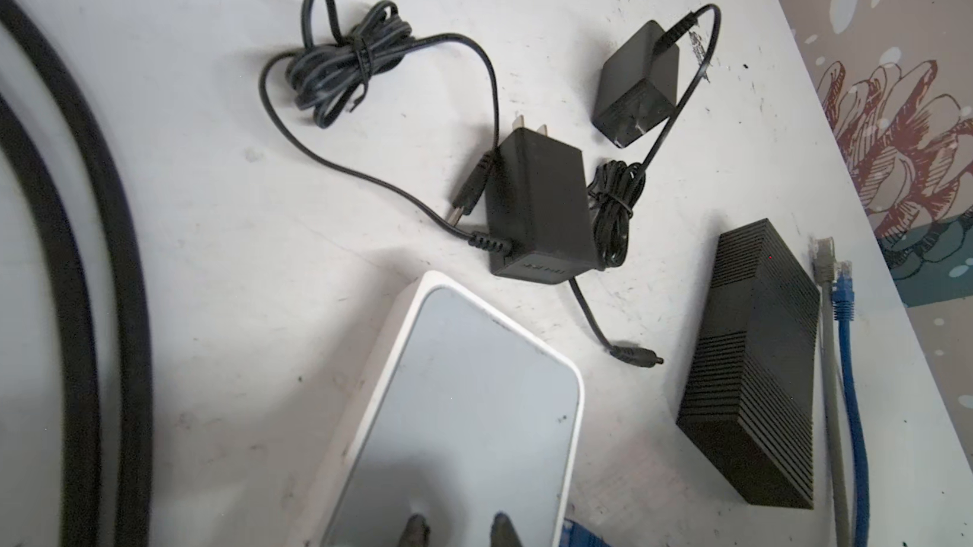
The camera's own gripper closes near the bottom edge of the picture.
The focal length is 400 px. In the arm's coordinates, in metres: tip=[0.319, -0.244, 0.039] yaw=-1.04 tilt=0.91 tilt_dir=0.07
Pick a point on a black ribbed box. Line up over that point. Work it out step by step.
Black ribbed box: pixel (749, 393)
Going straight down, the gripper lands at: (437, 530)
Gap right in the image ≈ 0.160 m
Gap up in the image ≈ 0.039 m
Image right, in the arm's axes = (cos(yaw), sin(yaw)) = (cos(-1.04), sin(-1.04)) = (0.506, -0.862)
Image up, in the arm's axes = (-sin(yaw), cos(yaw)) = (0.862, 0.506)
Move = gap right * image right + gap up * image up = 0.160 * (0.506, -0.862) + 0.039 * (0.862, 0.506) = (0.115, -0.118) m
New position = tip + move = (0.319, -0.244) + (0.115, -0.118) = (0.434, -0.362) m
Distance to move = sqrt(0.115^2 + (-0.118)^2) = 0.165 m
Lined up before moving (within 0.02 m)? 0.165 >= 0.02, so no
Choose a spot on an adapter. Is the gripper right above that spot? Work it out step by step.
Adapter: pixel (535, 188)
Going straight down, the gripper lands at: (437, 530)
Gap right in the image ≈ 0.037 m
Gap up in the image ≈ 0.102 m
Image right, in the arm's axes = (cos(yaw), sin(yaw)) = (cos(-1.04), sin(-1.04)) = (0.506, -0.862)
Image up, in the arm's axes = (-sin(yaw), cos(yaw)) = (0.862, 0.506)
Move = gap right * image right + gap up * image up = 0.037 * (0.506, -0.862) + 0.102 * (0.862, 0.506) = (0.107, 0.020) m
New position = tip + move = (0.319, -0.244) + (0.107, 0.020) = (0.426, -0.224) m
Distance to move = sqrt(0.107^2 + 0.020^2) = 0.109 m
Lined up (within 0.02 m)? 0.109 >= 0.02, so no
